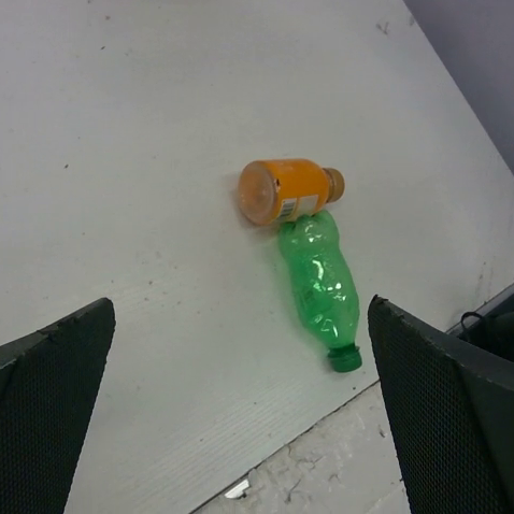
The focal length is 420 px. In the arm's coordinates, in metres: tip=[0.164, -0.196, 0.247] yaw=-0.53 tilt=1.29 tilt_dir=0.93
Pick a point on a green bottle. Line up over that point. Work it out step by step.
Green bottle: pixel (325, 294)
Where the gripper would land: (139, 398)
Gap right in the image ~ 0.156 m
Gap up in the image ~ 0.097 m
Image right, in the arm's axes = (cos(yaw), sin(yaw)) = (cos(-0.53), sin(-0.53)) = (0.863, -0.506)
Image up, in the arm's axes = (-sin(yaw), cos(yaw)) = (0.506, 0.863)
Move = gap right * image right + gap up * image up = 0.156 * (0.863, -0.506) + 0.097 * (0.506, 0.863) = (0.184, 0.005) m
Target = tip + move = (0.164, -0.196) + (0.184, 0.005) = (0.348, -0.191) m
Distance to move = sqrt(0.184**2 + 0.005**2) = 0.184 m
Already lined up (within 0.02 m)? 0.184 >= 0.02, so no
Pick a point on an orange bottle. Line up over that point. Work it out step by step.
Orange bottle: pixel (280, 190)
Where the gripper would land: (139, 398)
Gap right in the image ~ 0.097 m
Gap up in the image ~ 0.182 m
Image right, in the arm's axes = (cos(yaw), sin(yaw)) = (cos(-0.53), sin(-0.53)) = (0.863, -0.506)
Image up, in the arm's axes = (-sin(yaw), cos(yaw)) = (0.506, 0.863)
Move = gap right * image right + gap up * image up = 0.097 * (0.863, -0.506) + 0.182 * (0.506, 0.863) = (0.176, 0.108) m
Target = tip + move = (0.164, -0.196) + (0.176, 0.108) = (0.340, -0.088) m
Distance to move = sqrt(0.176**2 + 0.108**2) = 0.206 m
Already lined up (within 0.02 m)? 0.206 >= 0.02, so no
